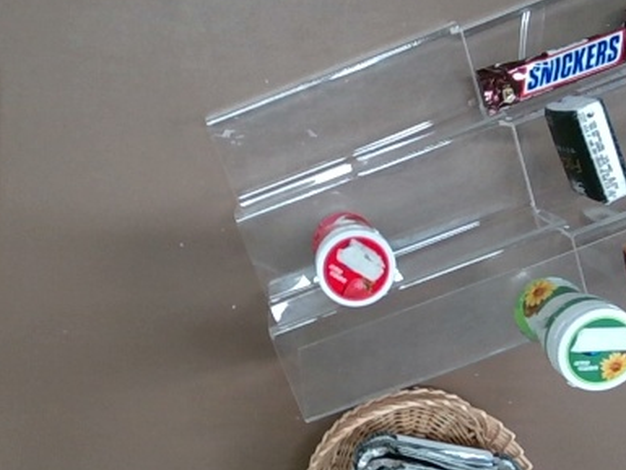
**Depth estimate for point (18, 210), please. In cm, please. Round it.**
57

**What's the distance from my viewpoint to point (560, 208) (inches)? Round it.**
23

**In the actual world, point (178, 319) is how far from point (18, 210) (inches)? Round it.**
7

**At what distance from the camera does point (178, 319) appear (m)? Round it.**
0.60

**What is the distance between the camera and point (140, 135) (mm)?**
561

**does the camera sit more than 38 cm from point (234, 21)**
Yes.

